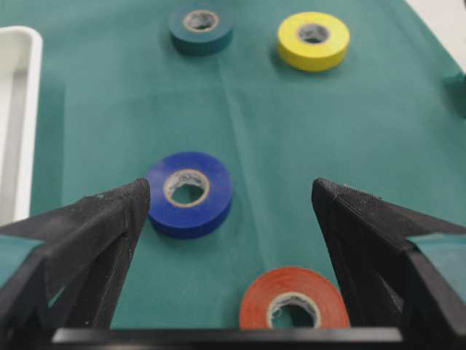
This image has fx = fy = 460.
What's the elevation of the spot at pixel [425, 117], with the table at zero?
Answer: About 0 millimetres.
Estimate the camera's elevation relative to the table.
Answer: About 338 millimetres.
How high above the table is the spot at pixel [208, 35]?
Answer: About 18 millimetres.
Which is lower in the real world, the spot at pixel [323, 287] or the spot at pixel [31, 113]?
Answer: The spot at pixel [323, 287].
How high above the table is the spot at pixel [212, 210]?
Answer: About 20 millimetres.
